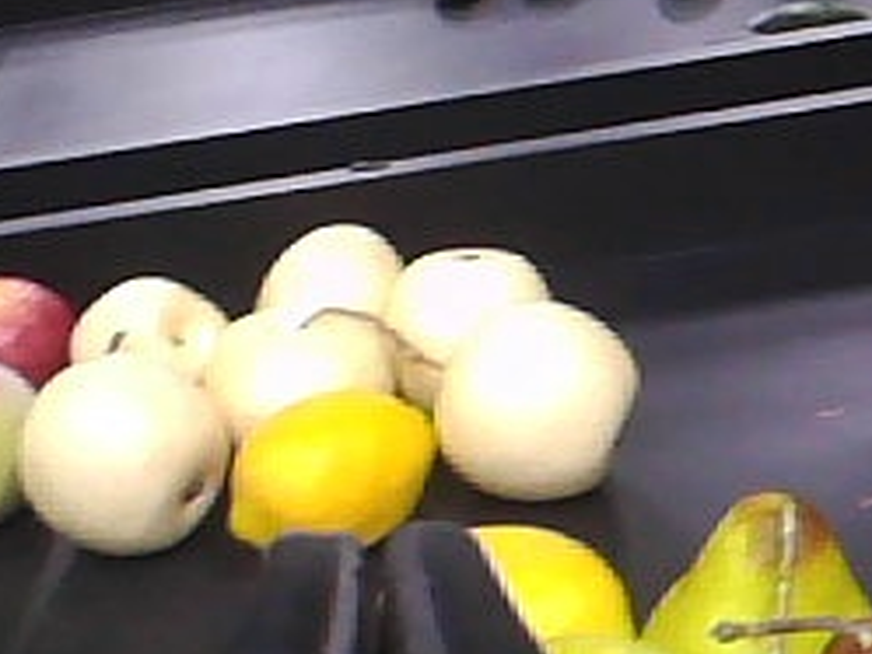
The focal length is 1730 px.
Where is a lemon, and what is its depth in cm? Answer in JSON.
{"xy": [341, 456], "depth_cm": 68.3}
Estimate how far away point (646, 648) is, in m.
0.502
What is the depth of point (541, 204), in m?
0.944
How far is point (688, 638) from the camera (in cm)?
52.5
